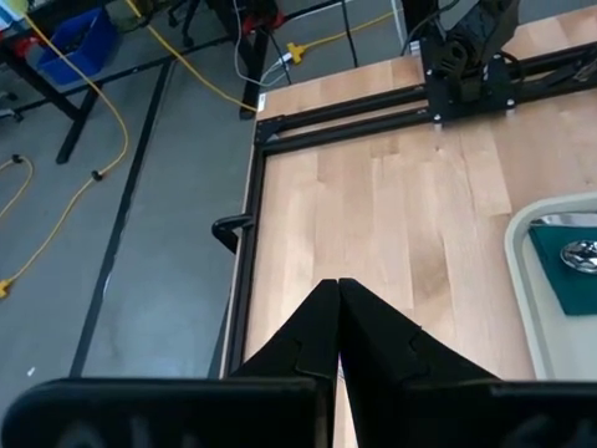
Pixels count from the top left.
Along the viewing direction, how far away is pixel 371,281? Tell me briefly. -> Roughly 56.7 centimeters.
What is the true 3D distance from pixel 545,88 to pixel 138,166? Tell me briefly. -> Roughly 214.9 centimeters in a straight line.
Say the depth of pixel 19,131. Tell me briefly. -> Roughly 301.8 centimeters.
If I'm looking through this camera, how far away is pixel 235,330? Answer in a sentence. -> It's roughly 59.8 centimeters from the lens.
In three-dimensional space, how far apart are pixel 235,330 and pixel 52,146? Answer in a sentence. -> The distance is about 276.8 centimeters.
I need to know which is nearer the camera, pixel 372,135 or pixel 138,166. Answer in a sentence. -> That's pixel 372,135.
